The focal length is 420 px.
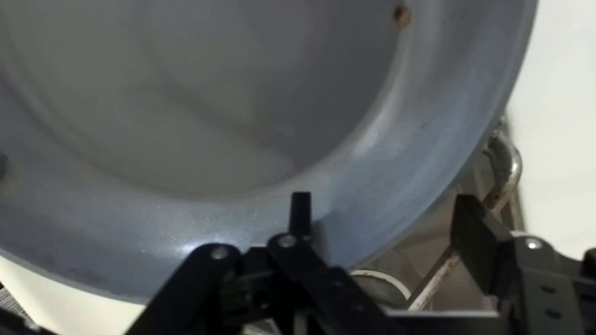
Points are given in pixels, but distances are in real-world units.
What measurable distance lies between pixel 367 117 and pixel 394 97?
1.3 centimetres

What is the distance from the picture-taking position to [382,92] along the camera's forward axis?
0.165 meters

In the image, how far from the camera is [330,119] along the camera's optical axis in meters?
0.173

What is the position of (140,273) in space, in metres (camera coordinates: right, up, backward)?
(-0.061, -0.041, -0.164)

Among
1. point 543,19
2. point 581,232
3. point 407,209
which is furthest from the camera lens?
point 581,232

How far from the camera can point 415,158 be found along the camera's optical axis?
15.2cm

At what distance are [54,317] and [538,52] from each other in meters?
0.304

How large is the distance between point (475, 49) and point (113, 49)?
13.0 centimetres

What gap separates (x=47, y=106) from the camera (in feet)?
0.558

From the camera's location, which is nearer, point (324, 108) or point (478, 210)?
point (478, 210)

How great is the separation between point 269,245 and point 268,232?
56mm

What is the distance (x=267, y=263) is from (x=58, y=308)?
0.199 m

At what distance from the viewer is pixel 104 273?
0.160 meters

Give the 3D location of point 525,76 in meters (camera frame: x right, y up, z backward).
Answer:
(0.108, 0.043, -0.200)

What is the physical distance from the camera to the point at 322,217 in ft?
0.558

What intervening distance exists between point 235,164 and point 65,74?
0.243ft

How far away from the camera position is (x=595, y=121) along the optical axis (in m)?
0.208

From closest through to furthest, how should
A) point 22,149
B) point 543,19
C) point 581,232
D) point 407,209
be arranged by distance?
1. point 407,209
2. point 22,149
3. point 543,19
4. point 581,232

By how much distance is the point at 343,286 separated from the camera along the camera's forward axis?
0.095 metres

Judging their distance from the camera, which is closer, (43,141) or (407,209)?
(407,209)

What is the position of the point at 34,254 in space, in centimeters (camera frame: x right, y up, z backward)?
(-9.5, -3.1, -15.4)

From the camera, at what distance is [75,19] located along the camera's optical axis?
15.7cm

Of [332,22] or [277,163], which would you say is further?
[277,163]
